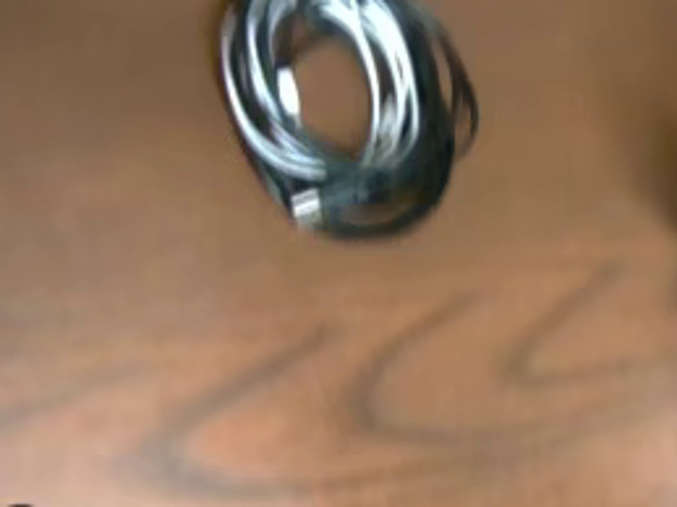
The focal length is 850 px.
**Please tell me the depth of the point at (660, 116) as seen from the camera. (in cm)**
about 53.5 centimeters

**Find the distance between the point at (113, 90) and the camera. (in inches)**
about 15.3 inches

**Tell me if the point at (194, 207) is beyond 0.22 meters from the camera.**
yes

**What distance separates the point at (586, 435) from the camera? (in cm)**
about 47.5 centimeters

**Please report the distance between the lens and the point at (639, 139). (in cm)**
about 52.4 centimeters

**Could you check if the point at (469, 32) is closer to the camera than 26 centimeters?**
no

